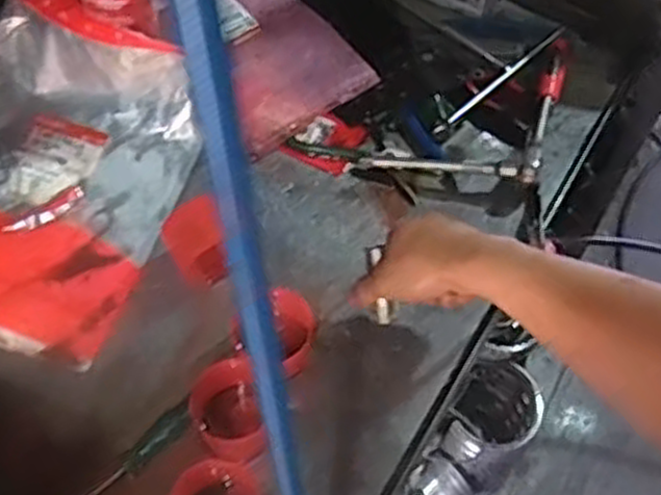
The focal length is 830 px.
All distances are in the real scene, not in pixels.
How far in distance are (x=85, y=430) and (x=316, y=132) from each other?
13.67 inches

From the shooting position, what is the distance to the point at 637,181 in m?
1.75

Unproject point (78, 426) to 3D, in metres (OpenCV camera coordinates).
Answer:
(-0.197, 0.140, 0.672)

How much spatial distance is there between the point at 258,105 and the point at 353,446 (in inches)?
14.09

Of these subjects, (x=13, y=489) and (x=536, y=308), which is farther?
(x=13, y=489)

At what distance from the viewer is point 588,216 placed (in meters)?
1.12

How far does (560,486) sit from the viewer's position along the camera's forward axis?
146.2 cm

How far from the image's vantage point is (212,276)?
74.5 centimetres

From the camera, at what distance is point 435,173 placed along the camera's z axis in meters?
0.81

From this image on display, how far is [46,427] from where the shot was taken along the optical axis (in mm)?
673

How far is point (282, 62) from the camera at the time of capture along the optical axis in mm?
858

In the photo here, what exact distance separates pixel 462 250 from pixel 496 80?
329 millimetres

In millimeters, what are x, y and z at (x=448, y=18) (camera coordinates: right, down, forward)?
(129, -253, 901)

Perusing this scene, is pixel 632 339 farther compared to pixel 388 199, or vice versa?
pixel 388 199

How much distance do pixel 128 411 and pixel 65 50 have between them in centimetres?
35.2

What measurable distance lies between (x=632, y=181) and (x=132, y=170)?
4.164ft

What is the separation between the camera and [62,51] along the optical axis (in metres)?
0.79

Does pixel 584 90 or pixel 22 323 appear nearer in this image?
pixel 22 323

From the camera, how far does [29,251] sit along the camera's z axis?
0.74 meters

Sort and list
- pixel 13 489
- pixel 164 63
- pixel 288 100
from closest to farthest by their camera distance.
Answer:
pixel 13 489, pixel 164 63, pixel 288 100

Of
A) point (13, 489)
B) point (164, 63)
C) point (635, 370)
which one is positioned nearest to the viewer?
point (635, 370)

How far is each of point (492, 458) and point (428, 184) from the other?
2.258 feet

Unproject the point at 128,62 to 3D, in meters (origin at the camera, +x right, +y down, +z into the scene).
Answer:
(-0.187, -0.172, 0.773)
